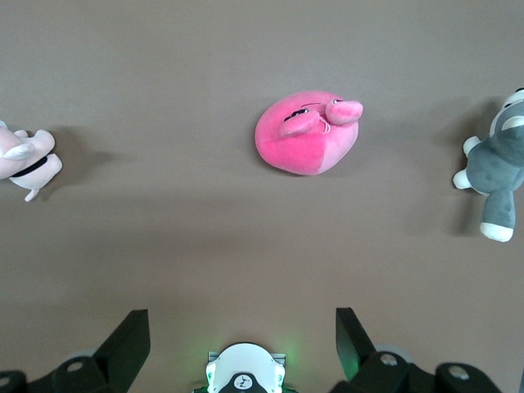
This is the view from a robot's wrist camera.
- L/R of the pink toy @ (306, 131) w.r.t. gripper: Right.
- TCP vertical move in camera frame for the pink toy @ (306, 131): Up.
- approach-axis distance from the jaw tips to the pink toy @ (306, 131): 35.4 cm.
